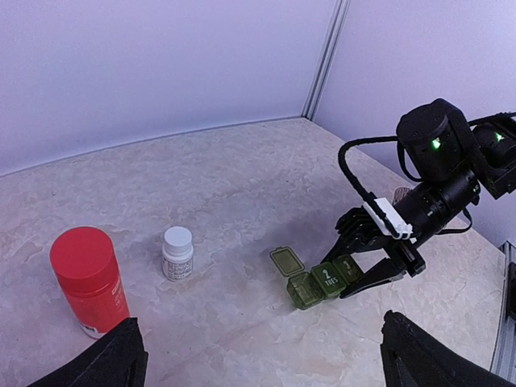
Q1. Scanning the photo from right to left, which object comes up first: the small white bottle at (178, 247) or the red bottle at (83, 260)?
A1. the small white bottle

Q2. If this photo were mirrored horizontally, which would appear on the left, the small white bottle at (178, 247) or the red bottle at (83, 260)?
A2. the small white bottle

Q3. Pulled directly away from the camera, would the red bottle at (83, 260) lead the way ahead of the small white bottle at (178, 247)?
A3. no

